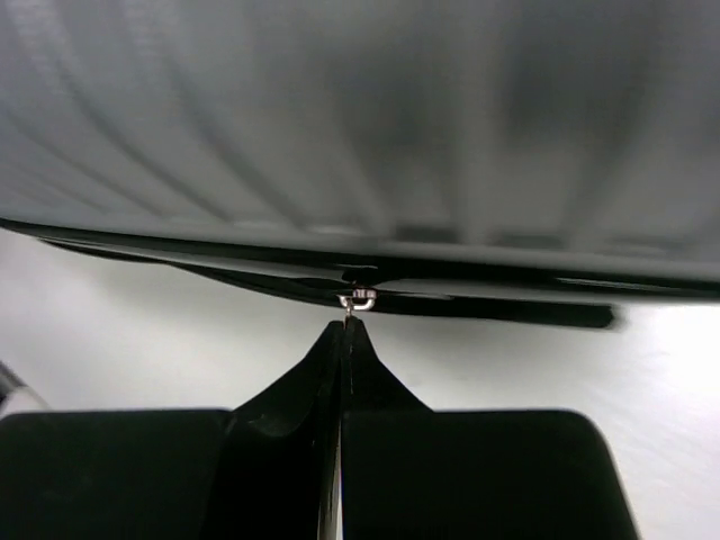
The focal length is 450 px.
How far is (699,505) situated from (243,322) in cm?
25.6

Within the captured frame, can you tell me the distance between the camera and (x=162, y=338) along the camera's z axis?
11.73 inches

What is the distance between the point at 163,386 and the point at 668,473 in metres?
0.291

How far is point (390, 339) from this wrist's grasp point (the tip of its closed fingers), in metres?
0.107

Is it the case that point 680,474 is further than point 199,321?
No

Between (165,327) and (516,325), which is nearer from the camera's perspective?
(516,325)

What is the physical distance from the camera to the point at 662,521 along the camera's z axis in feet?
0.658

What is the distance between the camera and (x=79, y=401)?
0.310 meters

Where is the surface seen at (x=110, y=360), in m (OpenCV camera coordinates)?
(-0.178, 0.063, 0.308)

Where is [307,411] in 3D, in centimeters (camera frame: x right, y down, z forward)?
(-0.9, 2.4, 7.4)

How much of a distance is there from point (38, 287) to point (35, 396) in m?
0.083

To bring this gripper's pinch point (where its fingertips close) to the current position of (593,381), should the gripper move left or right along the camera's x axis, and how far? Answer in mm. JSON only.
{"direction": "right", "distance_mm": 121}

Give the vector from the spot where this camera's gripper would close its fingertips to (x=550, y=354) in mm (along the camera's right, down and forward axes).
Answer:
(102, 24, 76)

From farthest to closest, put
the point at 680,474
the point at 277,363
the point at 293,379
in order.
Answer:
1. the point at 277,363
2. the point at 680,474
3. the point at 293,379

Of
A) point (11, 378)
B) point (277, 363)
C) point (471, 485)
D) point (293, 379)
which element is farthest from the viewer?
point (11, 378)

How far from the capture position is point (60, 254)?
0.337 m

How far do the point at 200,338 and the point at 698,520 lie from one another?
0.931 ft

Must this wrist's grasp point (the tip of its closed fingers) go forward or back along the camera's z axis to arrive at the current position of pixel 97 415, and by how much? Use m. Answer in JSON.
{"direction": "back", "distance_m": 0.117}

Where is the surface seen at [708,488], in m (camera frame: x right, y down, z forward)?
(0.158, 0.099, 0.198)

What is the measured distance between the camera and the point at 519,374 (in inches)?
9.00

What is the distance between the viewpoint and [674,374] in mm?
208

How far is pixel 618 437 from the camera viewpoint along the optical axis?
212 millimetres

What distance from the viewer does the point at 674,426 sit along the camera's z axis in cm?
20.5

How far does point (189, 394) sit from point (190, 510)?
28.4 cm

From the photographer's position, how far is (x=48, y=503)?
2.8 centimetres

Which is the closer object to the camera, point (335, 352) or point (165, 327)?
point (335, 352)
